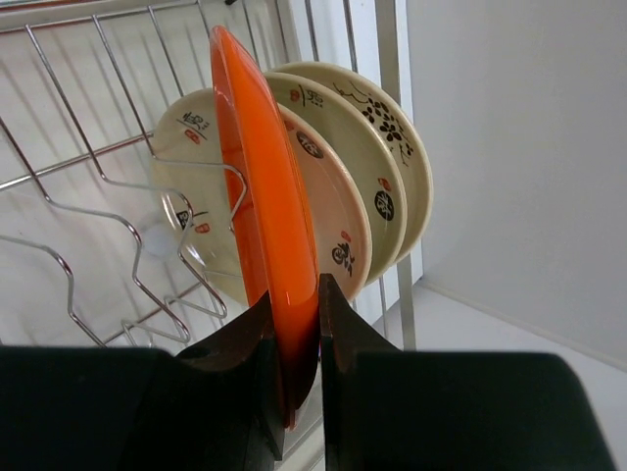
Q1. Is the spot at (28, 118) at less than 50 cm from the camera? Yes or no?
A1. Yes.

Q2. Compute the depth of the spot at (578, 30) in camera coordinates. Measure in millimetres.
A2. Around 335 mm.

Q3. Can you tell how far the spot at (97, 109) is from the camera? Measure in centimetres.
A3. Looks like 23.2 cm.

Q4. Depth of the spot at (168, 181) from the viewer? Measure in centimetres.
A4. Roughly 25.1 cm from the viewpoint.

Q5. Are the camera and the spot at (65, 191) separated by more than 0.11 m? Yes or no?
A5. Yes.

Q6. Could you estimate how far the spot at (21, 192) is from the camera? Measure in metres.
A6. I'd say 0.217 m.

